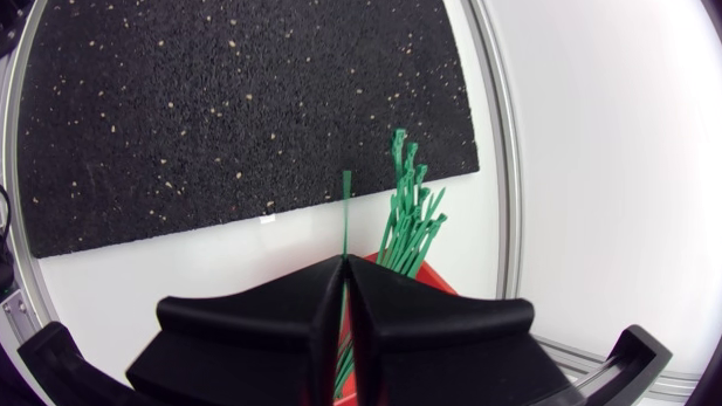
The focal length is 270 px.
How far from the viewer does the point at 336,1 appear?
0.24m

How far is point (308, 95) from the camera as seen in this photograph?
239mm

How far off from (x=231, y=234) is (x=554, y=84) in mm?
519

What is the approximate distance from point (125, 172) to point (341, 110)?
21.6 centimetres

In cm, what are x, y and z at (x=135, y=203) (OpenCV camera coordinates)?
(-19.0, 0.3, 16.5)

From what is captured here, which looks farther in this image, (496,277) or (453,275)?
(496,277)

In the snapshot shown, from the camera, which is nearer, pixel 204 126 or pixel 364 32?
pixel 204 126

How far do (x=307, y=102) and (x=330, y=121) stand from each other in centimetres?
3.0

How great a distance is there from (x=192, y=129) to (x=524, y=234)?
0.55 m

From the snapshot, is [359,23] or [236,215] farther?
[359,23]

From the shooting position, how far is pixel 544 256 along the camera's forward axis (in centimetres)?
41.5

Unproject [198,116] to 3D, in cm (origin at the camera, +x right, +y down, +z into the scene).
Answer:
(-13.9, -7.3, 18.9)

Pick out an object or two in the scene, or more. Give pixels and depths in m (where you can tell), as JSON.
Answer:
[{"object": "black mat", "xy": [220, 110], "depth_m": 0.199}, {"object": "red box", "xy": [437, 280]}]

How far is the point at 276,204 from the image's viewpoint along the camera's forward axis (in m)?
0.23

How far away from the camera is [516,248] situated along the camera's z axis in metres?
0.43

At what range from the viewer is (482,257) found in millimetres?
430

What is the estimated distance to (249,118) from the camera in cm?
21.3

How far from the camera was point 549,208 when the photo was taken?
1.301 feet
